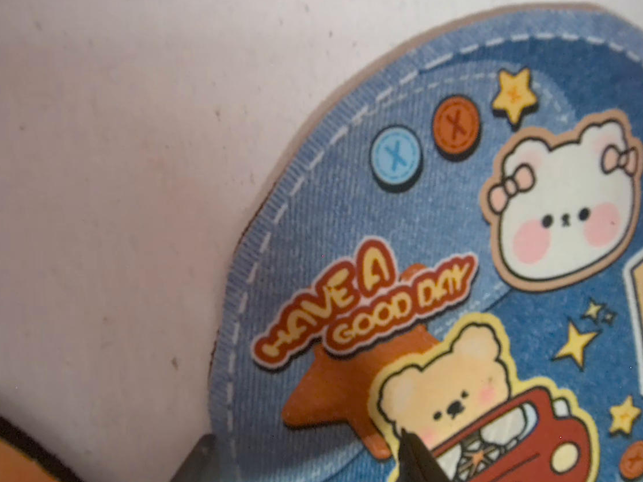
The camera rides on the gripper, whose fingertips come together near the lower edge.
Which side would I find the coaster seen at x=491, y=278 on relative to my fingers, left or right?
right
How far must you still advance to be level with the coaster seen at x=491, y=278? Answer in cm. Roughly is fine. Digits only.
3
